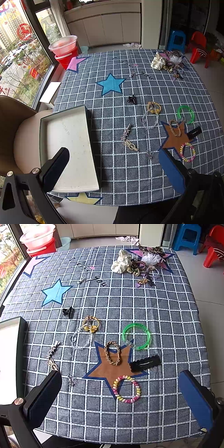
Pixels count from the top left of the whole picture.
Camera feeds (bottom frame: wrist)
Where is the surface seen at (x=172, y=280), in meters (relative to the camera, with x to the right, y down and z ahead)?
(0.234, -0.218, 0.469)

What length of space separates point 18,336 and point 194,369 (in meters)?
0.544

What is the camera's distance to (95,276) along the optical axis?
1.598 ft

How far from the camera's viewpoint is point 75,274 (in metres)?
0.502

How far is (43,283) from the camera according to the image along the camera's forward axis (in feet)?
1.643

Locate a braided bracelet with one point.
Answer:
(112, 352)

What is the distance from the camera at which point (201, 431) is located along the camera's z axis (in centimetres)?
25.4

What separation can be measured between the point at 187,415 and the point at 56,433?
1.168 feet

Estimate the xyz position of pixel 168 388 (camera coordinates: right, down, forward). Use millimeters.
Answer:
(146, 138, 321)

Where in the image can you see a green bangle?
(136, 336)

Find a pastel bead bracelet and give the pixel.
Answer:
(127, 389)

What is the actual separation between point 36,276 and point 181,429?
78.8 centimetres

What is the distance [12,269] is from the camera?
43.78 inches

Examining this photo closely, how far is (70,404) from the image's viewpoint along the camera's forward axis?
32.0 centimetres

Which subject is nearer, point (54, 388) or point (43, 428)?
point (54, 388)

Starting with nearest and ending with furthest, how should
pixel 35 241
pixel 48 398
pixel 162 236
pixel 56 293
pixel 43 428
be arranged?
pixel 48 398
pixel 43 428
pixel 56 293
pixel 35 241
pixel 162 236

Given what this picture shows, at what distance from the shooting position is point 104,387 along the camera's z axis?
336 millimetres

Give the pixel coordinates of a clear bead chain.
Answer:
(79,339)

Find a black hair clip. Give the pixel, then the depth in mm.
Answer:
(145, 363), 351 mm

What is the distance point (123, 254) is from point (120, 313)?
0.793 feet

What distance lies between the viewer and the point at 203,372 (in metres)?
0.324

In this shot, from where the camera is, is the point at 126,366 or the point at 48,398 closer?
the point at 48,398
